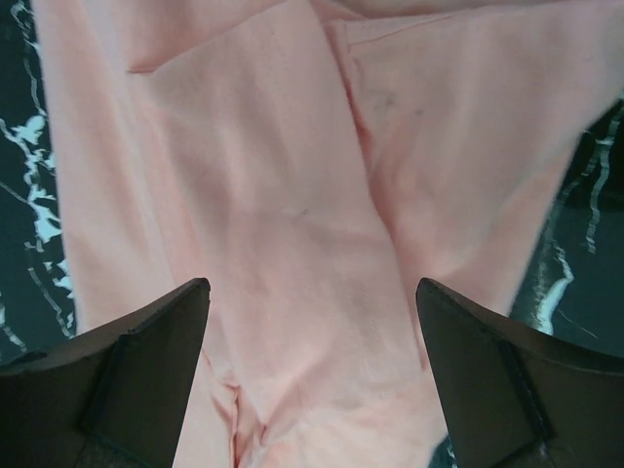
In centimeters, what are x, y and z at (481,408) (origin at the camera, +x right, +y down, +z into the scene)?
(4.1, 4.2, 9.3)

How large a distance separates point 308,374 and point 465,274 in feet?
0.324

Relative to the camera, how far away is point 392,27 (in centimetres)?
15.6

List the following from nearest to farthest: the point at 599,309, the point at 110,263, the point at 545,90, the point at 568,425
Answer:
the point at 568,425 < the point at 545,90 < the point at 599,309 < the point at 110,263

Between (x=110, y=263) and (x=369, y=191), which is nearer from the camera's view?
(x=369, y=191)

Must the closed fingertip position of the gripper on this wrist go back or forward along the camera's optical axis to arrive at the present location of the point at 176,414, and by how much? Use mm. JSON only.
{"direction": "back", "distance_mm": 33}

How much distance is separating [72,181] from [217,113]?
93 mm

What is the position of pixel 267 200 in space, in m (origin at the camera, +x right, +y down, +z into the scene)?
(-0.023, -0.018, 0.185)

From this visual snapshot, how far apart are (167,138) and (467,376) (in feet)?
0.520

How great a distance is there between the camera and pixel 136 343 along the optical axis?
0.296 feet

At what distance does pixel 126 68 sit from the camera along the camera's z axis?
6.81 inches

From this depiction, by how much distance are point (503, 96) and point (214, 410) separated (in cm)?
23.0

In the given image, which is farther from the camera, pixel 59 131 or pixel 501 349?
pixel 59 131

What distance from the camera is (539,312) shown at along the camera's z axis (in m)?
0.188

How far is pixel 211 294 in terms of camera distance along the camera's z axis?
0.203 m

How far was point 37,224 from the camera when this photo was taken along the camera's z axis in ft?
0.702

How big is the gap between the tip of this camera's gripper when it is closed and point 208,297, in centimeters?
4.2

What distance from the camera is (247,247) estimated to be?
0.637 feet

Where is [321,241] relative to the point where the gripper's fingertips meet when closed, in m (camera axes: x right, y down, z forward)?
(0.004, -0.018, 0.040)

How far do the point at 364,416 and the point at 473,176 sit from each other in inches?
5.88

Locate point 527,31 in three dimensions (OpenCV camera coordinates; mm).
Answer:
(84, -82, 149)

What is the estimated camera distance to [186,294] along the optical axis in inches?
4.95

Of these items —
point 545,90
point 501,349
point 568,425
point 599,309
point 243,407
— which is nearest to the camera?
point 568,425

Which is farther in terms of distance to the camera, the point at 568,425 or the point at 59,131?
the point at 59,131

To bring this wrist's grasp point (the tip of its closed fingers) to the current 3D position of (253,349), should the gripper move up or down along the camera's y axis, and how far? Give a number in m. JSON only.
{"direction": "down", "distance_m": 0.043}

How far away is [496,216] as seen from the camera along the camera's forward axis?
0.176 m

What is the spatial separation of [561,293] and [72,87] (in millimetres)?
257
